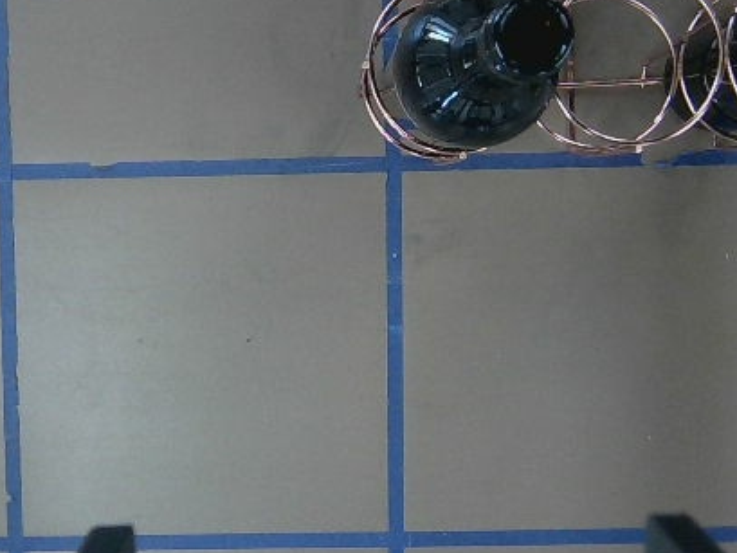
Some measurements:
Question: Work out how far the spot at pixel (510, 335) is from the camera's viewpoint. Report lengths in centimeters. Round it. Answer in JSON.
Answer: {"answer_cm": 53}

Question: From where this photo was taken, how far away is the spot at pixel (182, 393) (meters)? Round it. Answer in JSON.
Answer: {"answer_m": 0.53}

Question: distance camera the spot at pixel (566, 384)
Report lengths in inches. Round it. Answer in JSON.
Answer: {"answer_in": 21}

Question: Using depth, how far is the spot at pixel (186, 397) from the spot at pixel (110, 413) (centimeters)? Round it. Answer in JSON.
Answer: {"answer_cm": 5}

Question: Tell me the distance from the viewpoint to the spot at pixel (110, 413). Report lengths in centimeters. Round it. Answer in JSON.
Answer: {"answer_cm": 53}

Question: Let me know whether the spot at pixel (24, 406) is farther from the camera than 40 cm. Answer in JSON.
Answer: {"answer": true}

